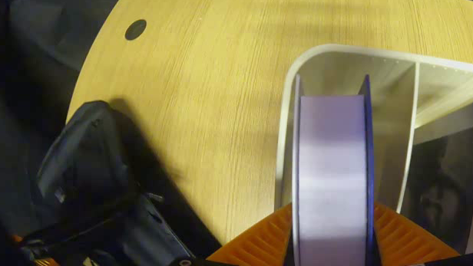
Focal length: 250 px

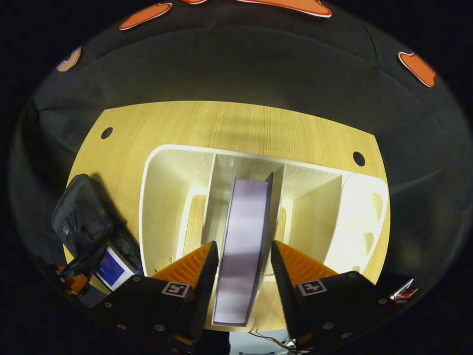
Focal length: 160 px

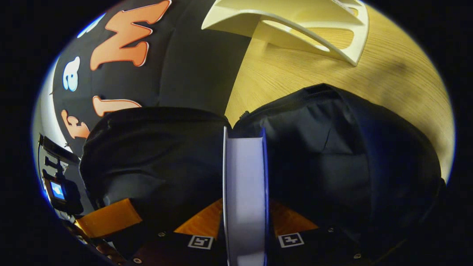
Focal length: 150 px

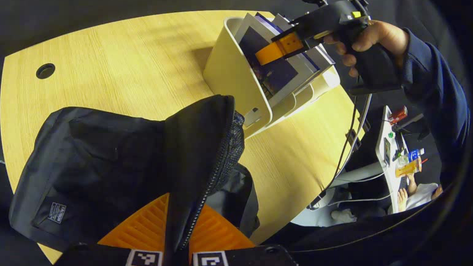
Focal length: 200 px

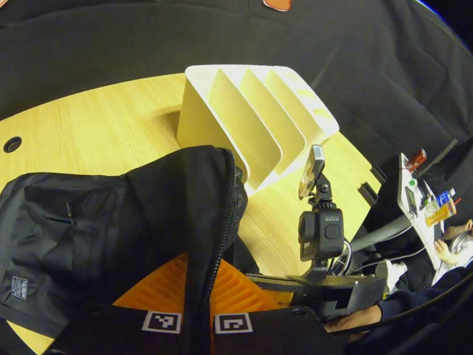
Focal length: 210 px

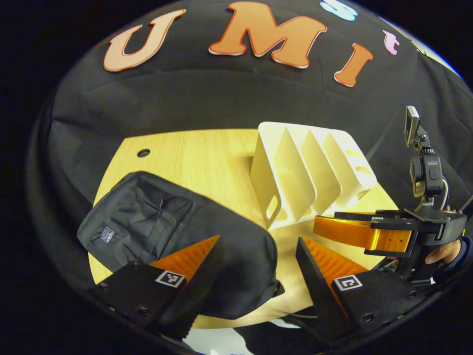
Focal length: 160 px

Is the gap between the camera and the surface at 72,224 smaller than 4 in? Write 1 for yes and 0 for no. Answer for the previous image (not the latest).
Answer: 0
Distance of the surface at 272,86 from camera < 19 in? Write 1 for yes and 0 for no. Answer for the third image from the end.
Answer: 1
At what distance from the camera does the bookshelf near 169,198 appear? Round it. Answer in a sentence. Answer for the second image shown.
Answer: The distance from the camera to the bookshelf near 169,198 is 10 in.
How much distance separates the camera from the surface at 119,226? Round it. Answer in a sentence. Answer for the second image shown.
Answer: The distance between the lens and the surface at 119,226 is 11 in.
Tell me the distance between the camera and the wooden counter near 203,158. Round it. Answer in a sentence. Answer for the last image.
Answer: From where the picture was taken, the wooden counter near 203,158 is about 22 in away.
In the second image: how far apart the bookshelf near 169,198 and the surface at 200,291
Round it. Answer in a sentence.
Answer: Between the bookshelf near 169,198 and the surface at 200,291, the distance is 8 in.
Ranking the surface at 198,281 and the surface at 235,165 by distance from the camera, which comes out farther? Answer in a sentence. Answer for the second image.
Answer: Of the surface at 198,281 and the surface at 235,165, the one sitting further away is the surface at 235,165.
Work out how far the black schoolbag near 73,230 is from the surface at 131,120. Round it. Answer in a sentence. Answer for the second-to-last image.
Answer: The surface at 131,120 lies at a distance from the black schoolbag near 73,230 of about 14 in.
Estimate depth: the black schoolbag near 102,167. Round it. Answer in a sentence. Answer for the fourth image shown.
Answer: The image puts the black schoolbag near 102,167 at a depth of 11 in.
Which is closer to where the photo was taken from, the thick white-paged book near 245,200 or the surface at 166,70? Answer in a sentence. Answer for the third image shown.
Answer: Between the thick white-paged book near 245,200 and the surface at 166,70, the one more in the foreground is the thick white-paged book near 245,200.
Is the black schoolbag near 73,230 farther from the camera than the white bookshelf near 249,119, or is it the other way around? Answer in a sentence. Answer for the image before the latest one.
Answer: Measured from the camera, the farther of the black schoolbag near 73,230 and the white bookshelf near 249,119 is the white bookshelf.
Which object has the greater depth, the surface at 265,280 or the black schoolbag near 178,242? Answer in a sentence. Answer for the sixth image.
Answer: Comparing the black schoolbag near 178,242 and the surface at 265,280, the more distant object is the black schoolbag near 178,242.
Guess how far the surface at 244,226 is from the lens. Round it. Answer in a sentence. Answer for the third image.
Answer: The z-distance from the camera to the surface at 244,226 is 3 in.
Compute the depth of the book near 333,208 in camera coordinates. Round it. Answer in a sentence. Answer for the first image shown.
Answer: The camera's distance to the book near 333,208 comes out to 4 in.
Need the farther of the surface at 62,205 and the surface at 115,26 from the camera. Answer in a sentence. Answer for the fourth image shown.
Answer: Comparing how far the surface at 62,205 and the surface at 115,26 are from the camera, the farther is the surface at 115,26.
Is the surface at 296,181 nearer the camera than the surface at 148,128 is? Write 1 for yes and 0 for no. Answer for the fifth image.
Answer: 0
